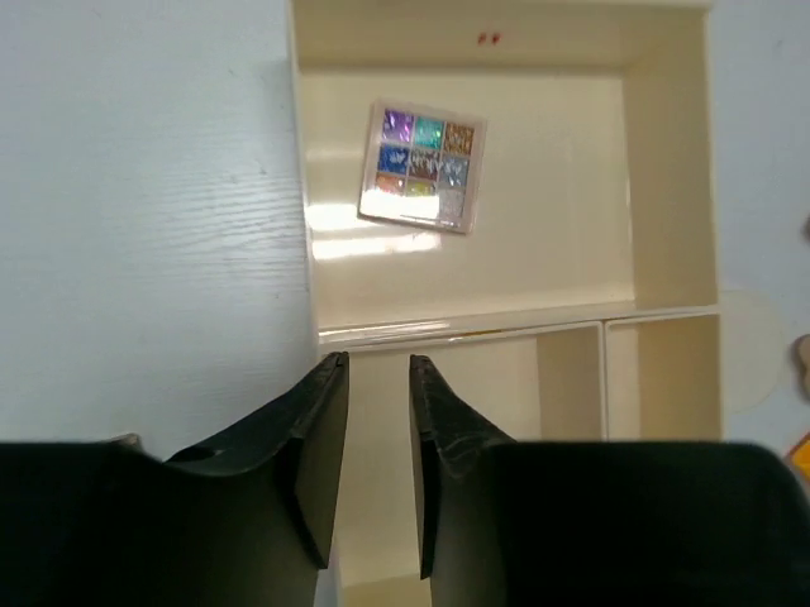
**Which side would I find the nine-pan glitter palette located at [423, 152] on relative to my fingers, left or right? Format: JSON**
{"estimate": "right"}

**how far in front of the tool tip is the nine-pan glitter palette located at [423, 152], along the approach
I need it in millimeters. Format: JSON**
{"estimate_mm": 184}

